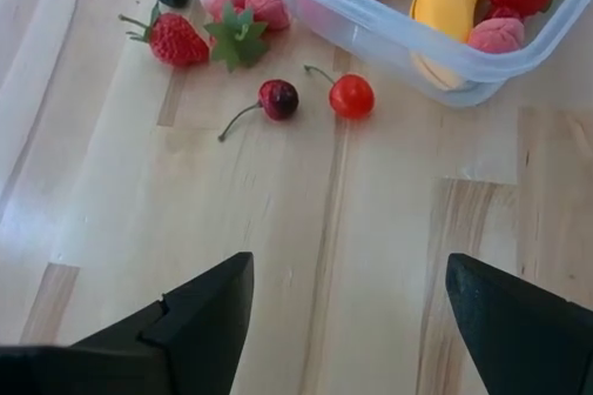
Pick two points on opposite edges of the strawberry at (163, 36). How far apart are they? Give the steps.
True size ≈ 2.9 cm
Endpoints: (152, 52), (180, 15)
Size in the image = √((180 − 152)² + (52 − 15)²) = 46 px
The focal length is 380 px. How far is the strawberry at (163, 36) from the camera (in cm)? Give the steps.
Depth = focal length × true size / size in the image = 380 × 2.9 / 46 = 24.0 cm
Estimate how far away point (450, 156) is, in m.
0.21
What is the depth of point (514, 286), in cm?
8.2
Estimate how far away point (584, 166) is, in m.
0.20
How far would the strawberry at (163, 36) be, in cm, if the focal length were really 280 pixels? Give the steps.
Depth = focal length × true size / size in the image = 280 × 2.9 / 46 = 17.7 cm
